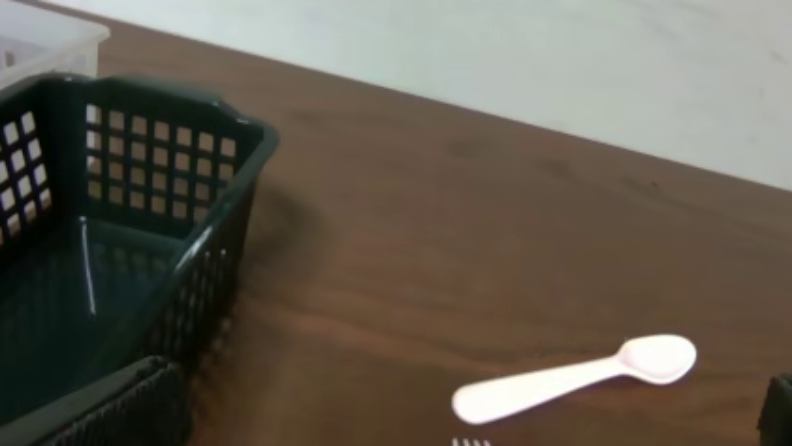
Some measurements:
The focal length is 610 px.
Should the end effector go left or right so it's aligned with the black basket located at (155, 155)? Use a full sentence.
Answer:
To line up with the black basket located at (155, 155), the gripper must shift left.
How far must the end effector move forward until its tips are level with the black basket located at (155, 155)? Use a full sentence.
Answer:
The remaining forward travel before the fingers are even with the black basket located at (155, 155) is 234 millimetres.
